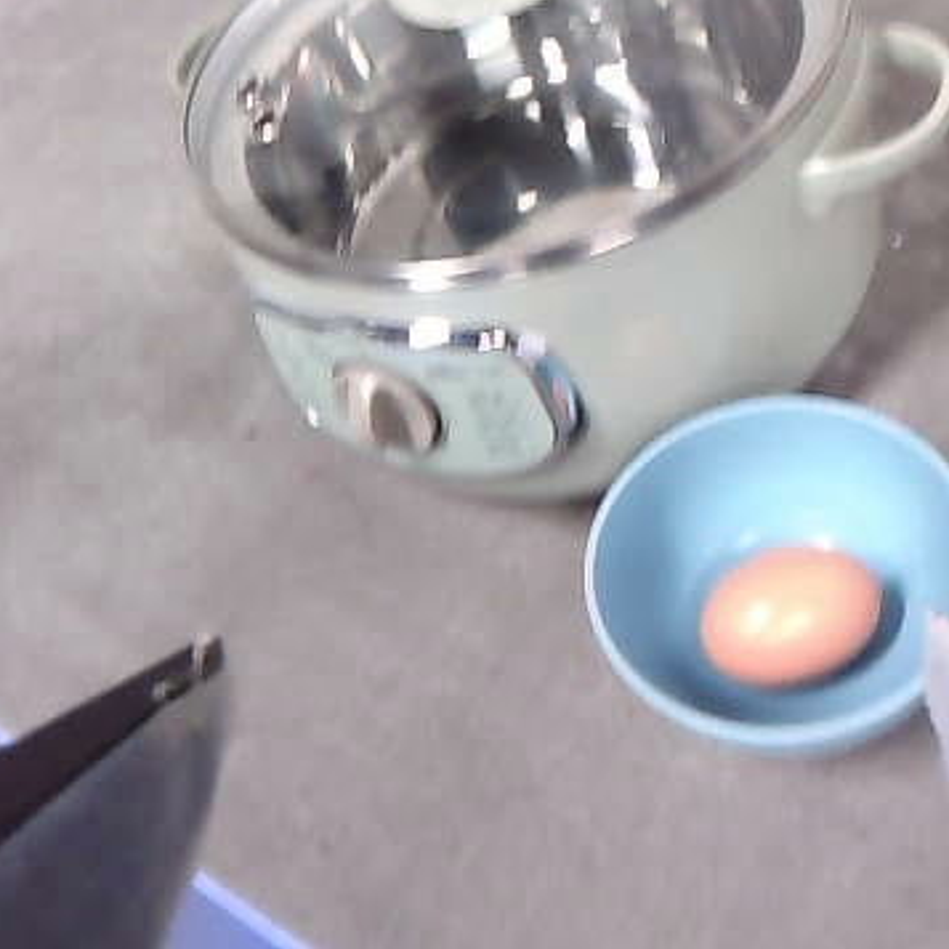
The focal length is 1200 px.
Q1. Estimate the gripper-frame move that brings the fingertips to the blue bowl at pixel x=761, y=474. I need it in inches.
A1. The gripper should go 2.3 inches to the right, 3.5 inches down and 10.3 inches forward.

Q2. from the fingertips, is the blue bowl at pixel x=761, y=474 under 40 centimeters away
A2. yes

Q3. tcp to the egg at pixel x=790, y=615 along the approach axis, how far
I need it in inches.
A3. Approx. 8.3 inches.

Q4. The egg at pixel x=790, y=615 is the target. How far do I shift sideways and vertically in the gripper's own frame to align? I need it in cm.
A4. The in-plane displacement from the gripper axis to the egg at pixel x=790, y=615 amounts to 6.3 centimeters to the right and 11.3 centimeters down.

